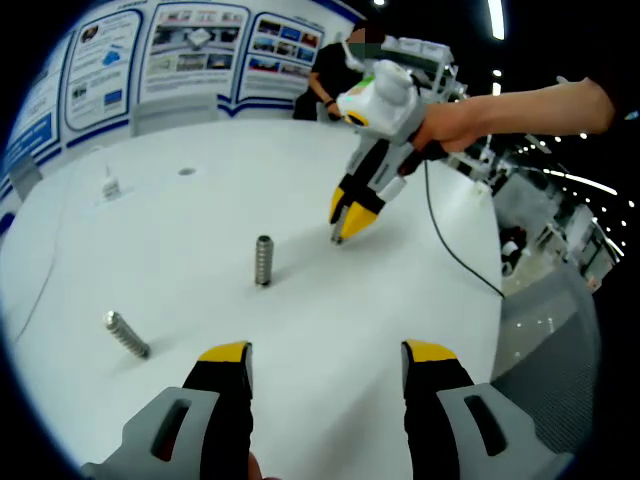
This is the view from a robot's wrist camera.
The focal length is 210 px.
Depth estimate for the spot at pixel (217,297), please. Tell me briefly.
Relative to the camera, the spot at pixel (217,297) sits at a depth of 17.8 centimetres.
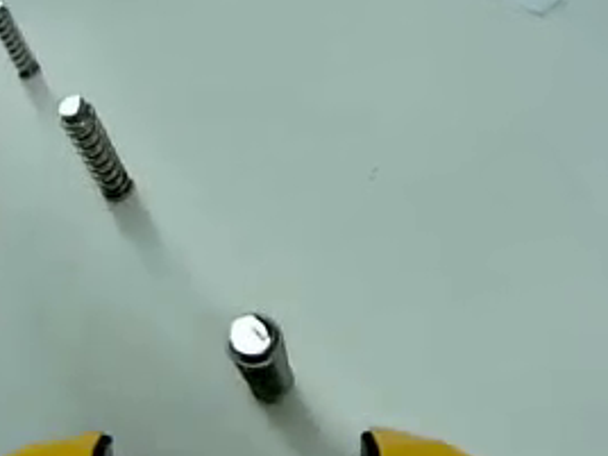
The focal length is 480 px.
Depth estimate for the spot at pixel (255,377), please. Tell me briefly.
Relative to the camera, the spot at pixel (255,377) sits at a depth of 13.9 centimetres.
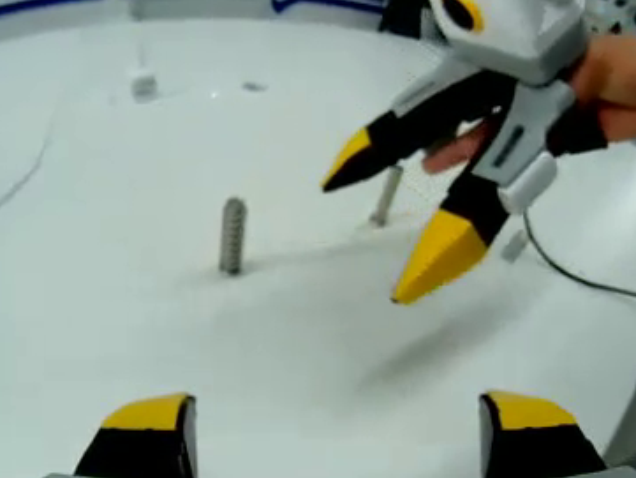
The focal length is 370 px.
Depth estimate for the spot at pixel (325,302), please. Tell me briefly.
Relative to the camera, the spot at pixel (325,302) sits at a depth of 25.0 centimetres.
